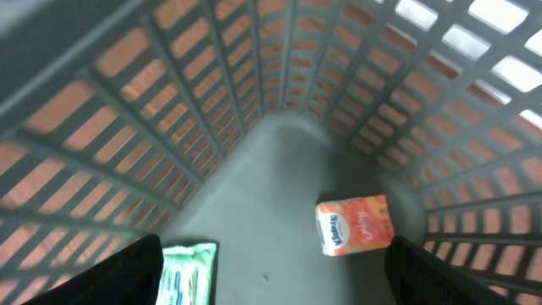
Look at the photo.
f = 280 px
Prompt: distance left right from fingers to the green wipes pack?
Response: 0.082 metres to the left

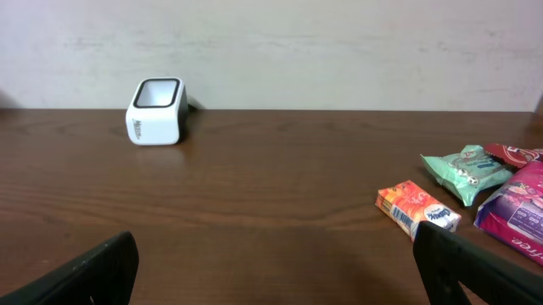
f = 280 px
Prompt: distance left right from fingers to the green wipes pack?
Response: 0.256 metres to the right

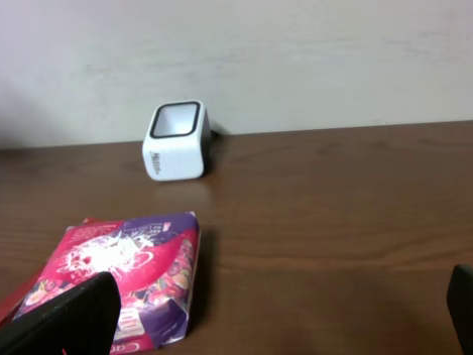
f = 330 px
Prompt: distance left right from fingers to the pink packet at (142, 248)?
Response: 0.115 metres to the left

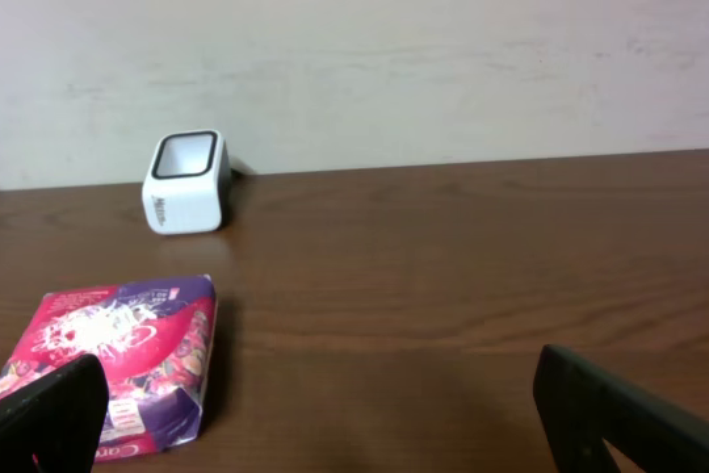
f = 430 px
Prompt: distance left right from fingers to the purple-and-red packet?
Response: 0.113 metres to the left

